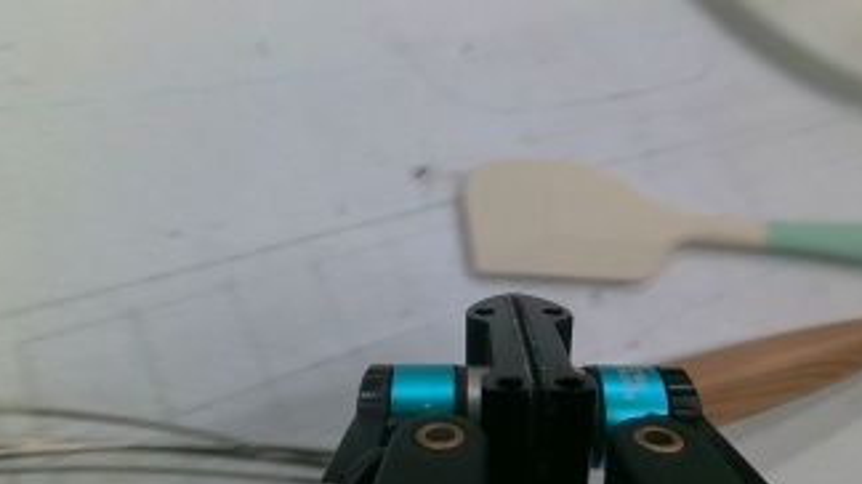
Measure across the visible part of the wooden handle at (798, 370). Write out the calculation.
Real size ~ 1.8 cm
Edges: (789, 333), (804, 395)
Size in the image = sqrt((804 - 789)**2 + (395 - 333)**2) = 64 px
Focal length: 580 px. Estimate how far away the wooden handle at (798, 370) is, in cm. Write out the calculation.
Distance from the camera = focal length * real size / size in the image = 580 * 1.8 / 64 = 16.3 cm
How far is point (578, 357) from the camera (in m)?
0.148
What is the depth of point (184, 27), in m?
0.154
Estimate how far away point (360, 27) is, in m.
0.177
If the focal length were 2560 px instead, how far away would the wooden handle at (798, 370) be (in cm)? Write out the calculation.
Distance from the camera = focal length * real size / size in the image = 2560 * 1.8 / 64 = 72.0 cm
